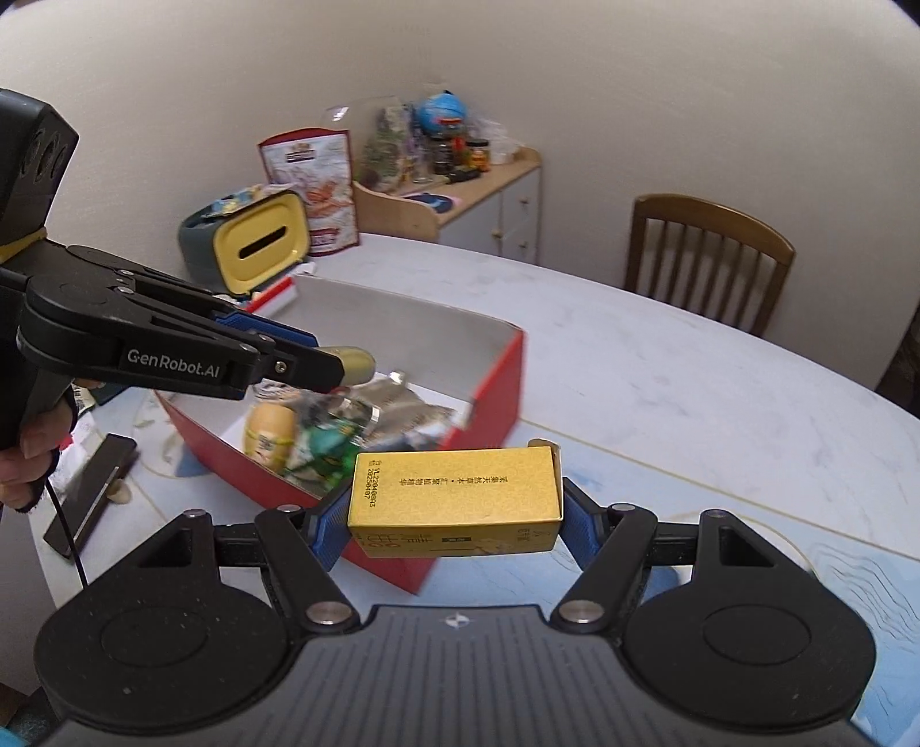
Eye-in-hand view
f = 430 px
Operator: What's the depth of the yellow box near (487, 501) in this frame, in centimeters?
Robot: It's 12.2 cm away.
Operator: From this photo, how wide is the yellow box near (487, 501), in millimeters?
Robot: Looks like 33 mm.
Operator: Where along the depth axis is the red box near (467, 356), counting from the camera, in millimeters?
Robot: I'd say 403 mm.
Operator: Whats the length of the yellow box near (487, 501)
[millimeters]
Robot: Around 63 mm long.
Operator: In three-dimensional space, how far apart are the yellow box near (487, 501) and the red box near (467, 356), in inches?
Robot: About 11.3 in, straight-line.
